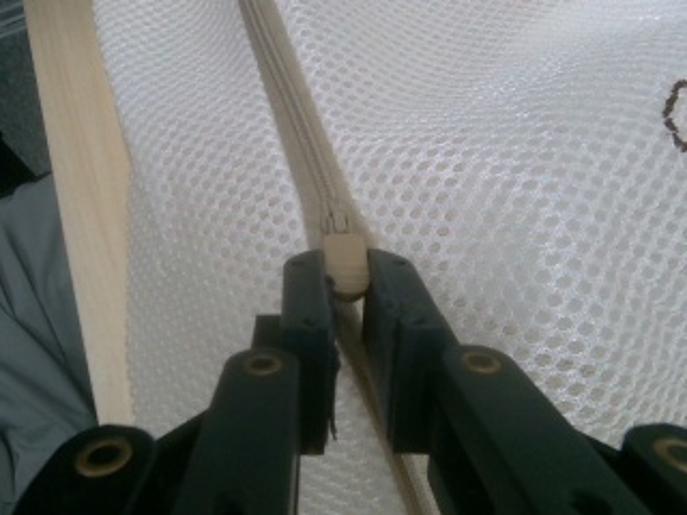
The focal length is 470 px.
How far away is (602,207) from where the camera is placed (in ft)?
0.423

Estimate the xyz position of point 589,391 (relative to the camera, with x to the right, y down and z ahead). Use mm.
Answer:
(51, 28, 102)

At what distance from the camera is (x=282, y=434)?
2.19 inches

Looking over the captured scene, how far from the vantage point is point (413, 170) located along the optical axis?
0.397ft

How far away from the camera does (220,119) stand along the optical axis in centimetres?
13.7

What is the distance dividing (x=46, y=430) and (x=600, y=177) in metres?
0.242

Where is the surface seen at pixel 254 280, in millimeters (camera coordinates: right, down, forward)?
(-22, 6, 113)

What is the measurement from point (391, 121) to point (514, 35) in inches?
2.94

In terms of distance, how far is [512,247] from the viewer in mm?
127

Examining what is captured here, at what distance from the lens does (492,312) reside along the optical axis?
10.6cm

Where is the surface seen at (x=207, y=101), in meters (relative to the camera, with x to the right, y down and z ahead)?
(-0.043, -0.049, 0.143)

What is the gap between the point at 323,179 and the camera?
0.406 feet

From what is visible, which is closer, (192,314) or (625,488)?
(625,488)

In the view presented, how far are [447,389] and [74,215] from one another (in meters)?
0.168

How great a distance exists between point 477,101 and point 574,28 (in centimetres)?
6.0

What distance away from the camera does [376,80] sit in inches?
5.79

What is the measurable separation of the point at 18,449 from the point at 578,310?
0.243m

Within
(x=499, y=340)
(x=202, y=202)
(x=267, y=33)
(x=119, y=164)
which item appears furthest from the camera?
(x=119, y=164)

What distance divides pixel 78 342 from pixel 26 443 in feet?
0.169

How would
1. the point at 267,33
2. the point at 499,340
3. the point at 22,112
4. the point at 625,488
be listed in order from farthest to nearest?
the point at 22,112
the point at 267,33
the point at 499,340
the point at 625,488

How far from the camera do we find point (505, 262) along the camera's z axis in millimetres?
119

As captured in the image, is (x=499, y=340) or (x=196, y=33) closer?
(x=499, y=340)

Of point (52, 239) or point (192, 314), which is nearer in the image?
point (192, 314)
